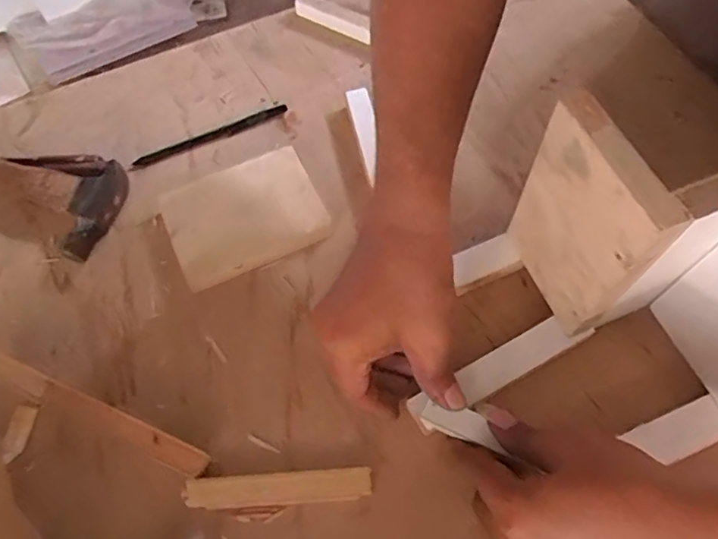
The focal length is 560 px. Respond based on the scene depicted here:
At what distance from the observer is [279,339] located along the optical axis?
440 millimetres

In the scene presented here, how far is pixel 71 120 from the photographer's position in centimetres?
53.5

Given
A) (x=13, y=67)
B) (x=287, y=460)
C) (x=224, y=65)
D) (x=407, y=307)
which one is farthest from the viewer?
(x=13, y=67)

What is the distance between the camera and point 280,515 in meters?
0.371

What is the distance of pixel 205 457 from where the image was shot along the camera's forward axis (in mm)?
380

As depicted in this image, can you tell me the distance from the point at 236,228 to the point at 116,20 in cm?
126.4

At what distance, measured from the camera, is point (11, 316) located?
0.444 metres

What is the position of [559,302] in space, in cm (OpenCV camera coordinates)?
(13.9, 2.3, 39.3)

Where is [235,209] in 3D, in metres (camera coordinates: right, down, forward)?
(-0.104, -0.050, 0.467)

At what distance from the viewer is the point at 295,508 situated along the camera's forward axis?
37.3cm

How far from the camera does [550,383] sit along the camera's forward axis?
41.9cm

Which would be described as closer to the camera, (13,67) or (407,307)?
(407,307)

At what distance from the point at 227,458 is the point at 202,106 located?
329mm

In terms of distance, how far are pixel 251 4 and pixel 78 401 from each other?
1.512m

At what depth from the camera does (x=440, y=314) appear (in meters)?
0.339

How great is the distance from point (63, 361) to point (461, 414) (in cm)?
30.4

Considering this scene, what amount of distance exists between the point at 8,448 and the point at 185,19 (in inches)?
54.50

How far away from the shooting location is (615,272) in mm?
323

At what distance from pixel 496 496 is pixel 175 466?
0.691 ft

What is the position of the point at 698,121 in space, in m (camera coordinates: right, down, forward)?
(0.284, -0.123, 0.479)

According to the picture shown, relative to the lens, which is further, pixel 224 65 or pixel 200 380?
pixel 224 65

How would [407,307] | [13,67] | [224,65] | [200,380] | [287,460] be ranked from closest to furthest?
[407,307], [287,460], [200,380], [224,65], [13,67]

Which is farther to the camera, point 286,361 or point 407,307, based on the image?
point 286,361
